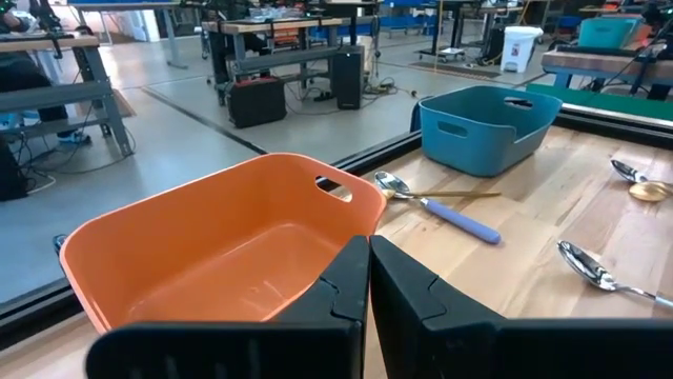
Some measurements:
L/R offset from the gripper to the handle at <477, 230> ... right 133 mm
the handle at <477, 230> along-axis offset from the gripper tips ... 222 mm
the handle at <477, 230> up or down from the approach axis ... down
